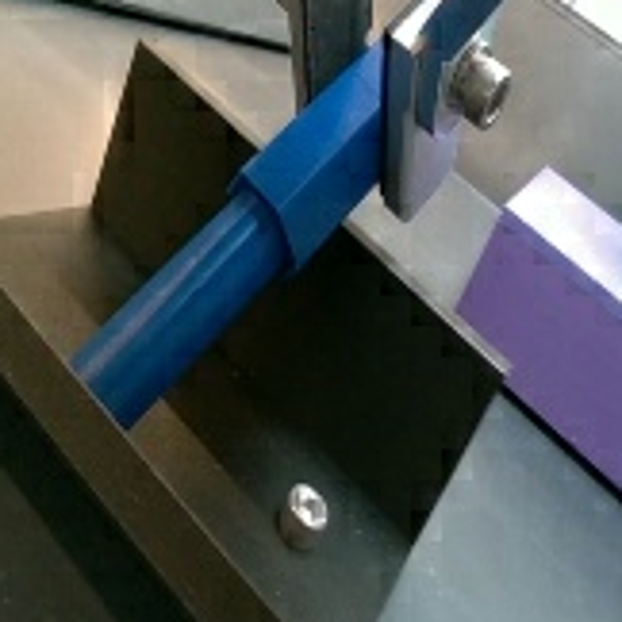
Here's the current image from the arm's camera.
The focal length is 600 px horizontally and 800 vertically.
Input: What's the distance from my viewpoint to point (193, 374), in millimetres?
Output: roughly 154 mm
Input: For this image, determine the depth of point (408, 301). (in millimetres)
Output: roughly 142 mm
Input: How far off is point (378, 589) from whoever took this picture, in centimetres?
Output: roughly 13.5 cm
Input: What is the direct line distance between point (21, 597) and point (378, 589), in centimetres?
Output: roughly 7.1 cm
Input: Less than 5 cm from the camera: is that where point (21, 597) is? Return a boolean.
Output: false
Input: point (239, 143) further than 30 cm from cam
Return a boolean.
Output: false
